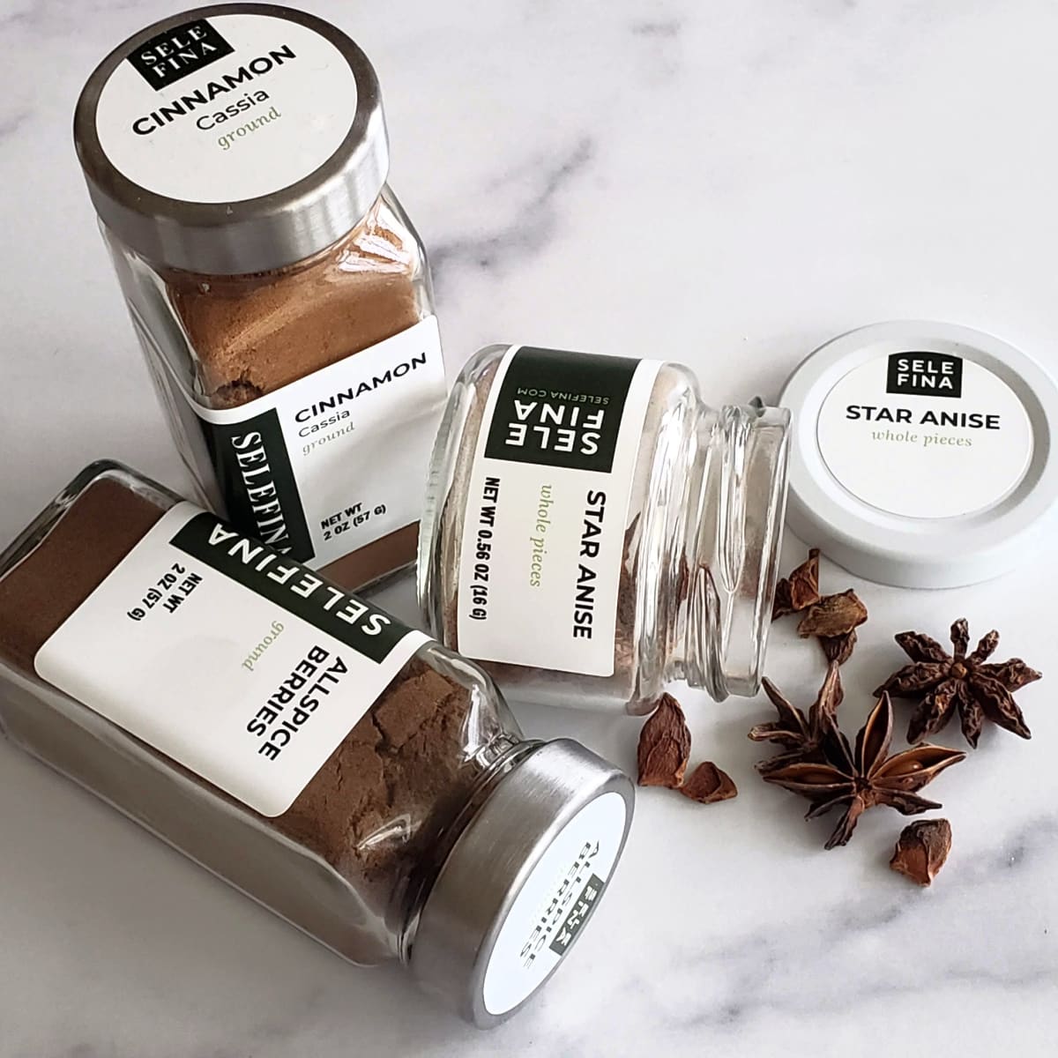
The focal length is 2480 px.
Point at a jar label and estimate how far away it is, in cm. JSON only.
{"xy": [226, 658], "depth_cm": 38.4}
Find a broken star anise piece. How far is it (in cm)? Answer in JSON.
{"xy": [866, 774], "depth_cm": 41.7}
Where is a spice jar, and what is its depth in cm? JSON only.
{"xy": [603, 529], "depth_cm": 39.2}
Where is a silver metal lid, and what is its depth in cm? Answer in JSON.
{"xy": [522, 882], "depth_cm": 37.1}
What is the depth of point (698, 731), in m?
0.428
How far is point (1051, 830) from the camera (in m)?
0.418
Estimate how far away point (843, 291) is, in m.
0.482
